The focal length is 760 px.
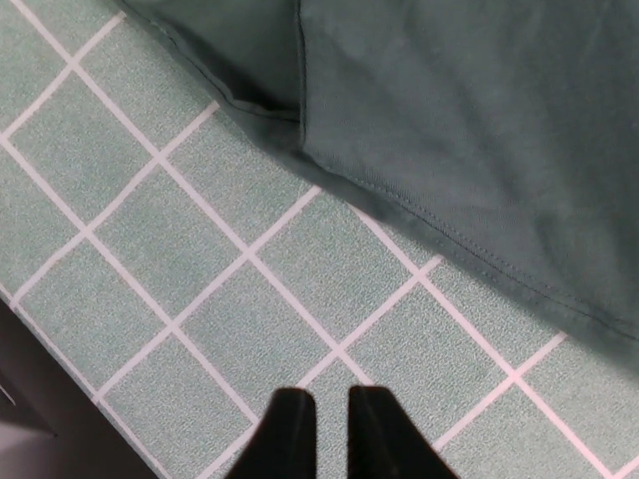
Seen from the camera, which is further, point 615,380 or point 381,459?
point 615,380

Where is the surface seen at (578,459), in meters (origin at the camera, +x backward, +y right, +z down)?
(-0.271, 0.091, 0.078)

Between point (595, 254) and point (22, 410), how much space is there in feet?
1.365

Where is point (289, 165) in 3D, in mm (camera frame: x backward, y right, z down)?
(-279, -11, -27)

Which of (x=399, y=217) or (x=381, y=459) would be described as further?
(x=399, y=217)

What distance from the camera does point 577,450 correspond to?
27.1 centimetres

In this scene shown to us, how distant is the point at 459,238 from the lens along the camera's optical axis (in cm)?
26.8

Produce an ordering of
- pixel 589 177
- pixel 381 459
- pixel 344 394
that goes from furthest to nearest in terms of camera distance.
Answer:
pixel 344 394, pixel 589 177, pixel 381 459

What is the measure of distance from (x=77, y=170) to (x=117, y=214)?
0.024 m

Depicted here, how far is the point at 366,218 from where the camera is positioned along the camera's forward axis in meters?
0.282

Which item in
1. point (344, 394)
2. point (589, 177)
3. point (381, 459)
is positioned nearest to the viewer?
point (381, 459)

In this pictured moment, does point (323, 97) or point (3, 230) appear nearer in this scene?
point (323, 97)

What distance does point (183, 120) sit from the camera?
0.287m

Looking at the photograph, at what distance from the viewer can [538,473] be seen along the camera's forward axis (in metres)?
0.272

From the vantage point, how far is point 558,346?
274mm

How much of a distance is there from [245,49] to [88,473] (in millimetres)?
367

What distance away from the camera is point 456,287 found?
27.9 cm

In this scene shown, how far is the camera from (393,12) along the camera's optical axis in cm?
27.2

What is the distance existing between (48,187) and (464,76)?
0.162 meters

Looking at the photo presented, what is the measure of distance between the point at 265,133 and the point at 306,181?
0.91 inches

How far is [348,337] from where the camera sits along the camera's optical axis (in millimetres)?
282

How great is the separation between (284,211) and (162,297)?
5.7cm

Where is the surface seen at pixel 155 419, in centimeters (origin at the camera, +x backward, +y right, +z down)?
(-28.6, -6.2, 6.8)
